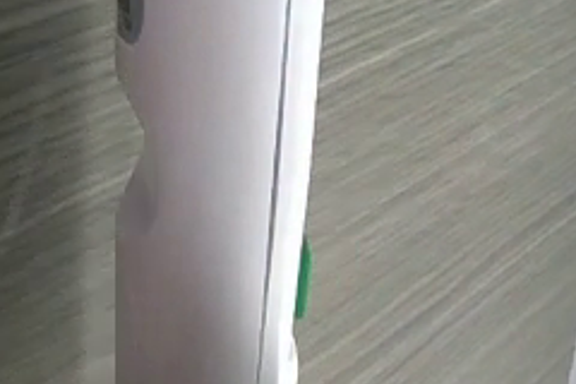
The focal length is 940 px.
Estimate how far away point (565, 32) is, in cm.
27.7
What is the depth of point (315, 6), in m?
0.095
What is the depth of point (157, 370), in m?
0.111
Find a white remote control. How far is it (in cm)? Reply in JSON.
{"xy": [214, 97], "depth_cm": 9.6}
